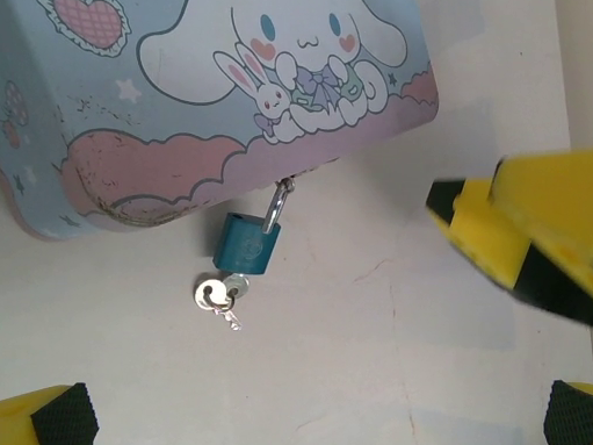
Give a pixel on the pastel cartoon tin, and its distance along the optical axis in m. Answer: <170, 76>, 0.12 meters
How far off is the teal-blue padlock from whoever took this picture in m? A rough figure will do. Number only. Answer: 0.20
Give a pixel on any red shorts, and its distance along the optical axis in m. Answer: Red shorts not found.
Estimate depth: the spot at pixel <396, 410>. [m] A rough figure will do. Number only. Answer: 0.29
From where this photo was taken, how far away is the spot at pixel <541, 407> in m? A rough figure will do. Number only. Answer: 0.45
